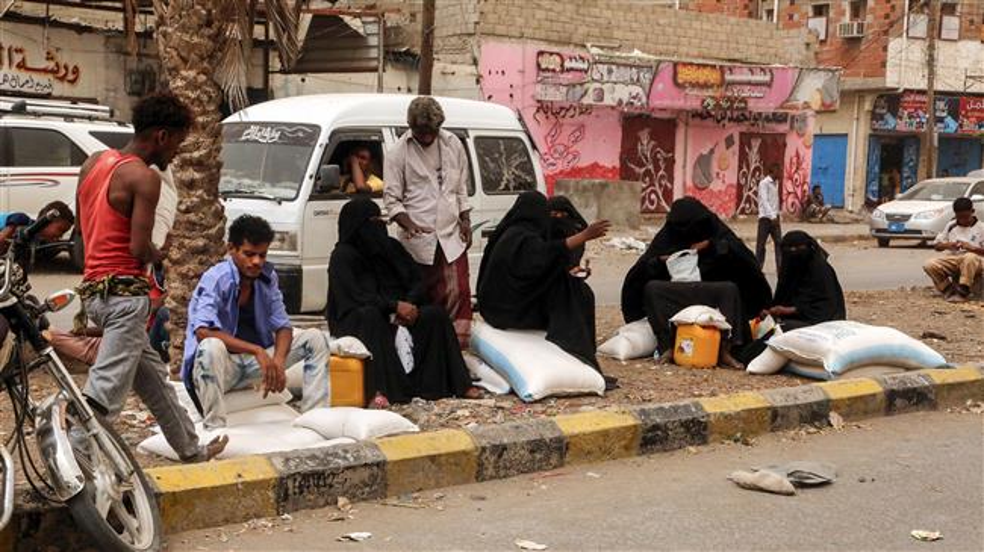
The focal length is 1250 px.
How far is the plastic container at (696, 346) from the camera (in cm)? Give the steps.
Edge pixels: (673, 346), (720, 346)
True size: about 31.1 cm
Apparent size = 720 - 673 = 47 px
Depth = focal length * true size / apparent size = 1250 * 31.1 / 47 = 827.1 cm
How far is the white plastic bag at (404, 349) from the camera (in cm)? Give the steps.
Edge pixels: (399, 325), (411, 372)
True size: about 27.1 cm
Apparent size = sqrt((411 - 399)^2 + (372 - 325)^2) = 49 px
Depth = focal length * true size / apparent size = 1250 * 27.1 / 49 = 691.3 cm
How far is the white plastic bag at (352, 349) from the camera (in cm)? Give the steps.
Edge pixels: (328, 346), (370, 352)
True size: about 22.2 cm
Apparent size = sqrt((370 - 328)^2 + (352 - 346)^2) = 42 px
Depth = focal length * true size / apparent size = 1250 * 22.2 / 42 = 660.7 cm
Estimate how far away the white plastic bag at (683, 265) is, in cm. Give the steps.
Edge pixels: (666, 265), (698, 265)
True size: about 22.3 cm
Apparent size = 698 - 666 = 32 px
Depth = focal length * true size / apparent size = 1250 * 22.3 / 32 = 871.1 cm
